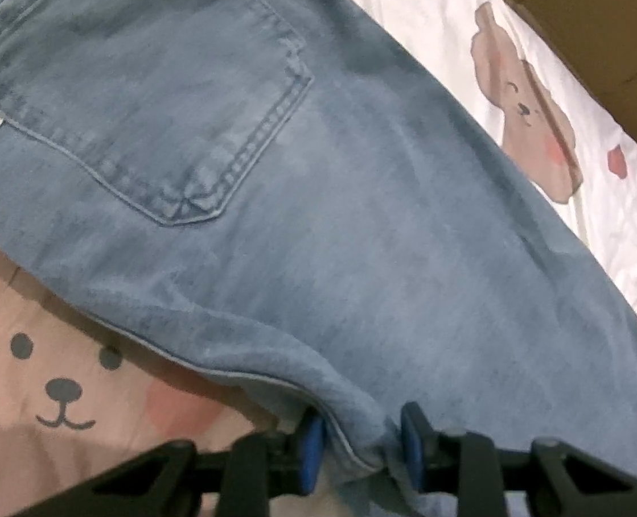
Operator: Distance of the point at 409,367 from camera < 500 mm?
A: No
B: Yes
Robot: B
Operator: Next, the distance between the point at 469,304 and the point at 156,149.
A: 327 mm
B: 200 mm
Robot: B
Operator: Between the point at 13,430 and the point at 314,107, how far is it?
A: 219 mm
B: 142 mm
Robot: A
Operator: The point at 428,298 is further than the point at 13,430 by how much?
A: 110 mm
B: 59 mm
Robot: A
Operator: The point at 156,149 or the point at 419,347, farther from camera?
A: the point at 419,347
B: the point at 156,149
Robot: A
